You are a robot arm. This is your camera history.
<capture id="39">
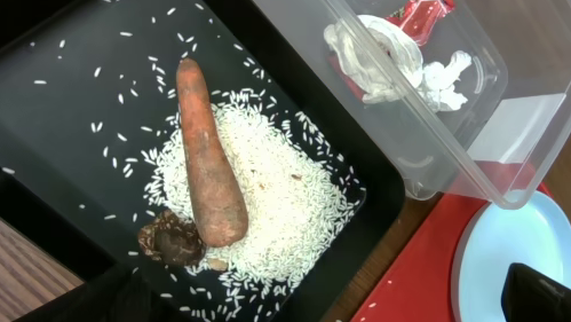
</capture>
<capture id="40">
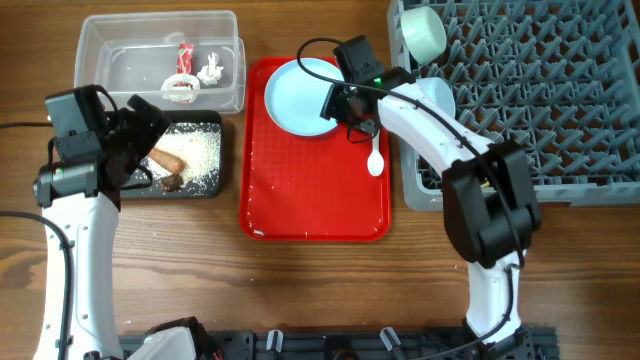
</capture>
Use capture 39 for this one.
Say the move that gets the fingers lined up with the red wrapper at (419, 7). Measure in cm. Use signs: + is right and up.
+8.0, +4.3
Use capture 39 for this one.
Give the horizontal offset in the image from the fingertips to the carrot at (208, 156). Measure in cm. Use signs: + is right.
-7.4
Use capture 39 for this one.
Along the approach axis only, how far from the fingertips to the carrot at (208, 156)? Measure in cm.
13.9
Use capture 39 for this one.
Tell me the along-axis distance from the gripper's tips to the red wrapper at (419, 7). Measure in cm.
26.9
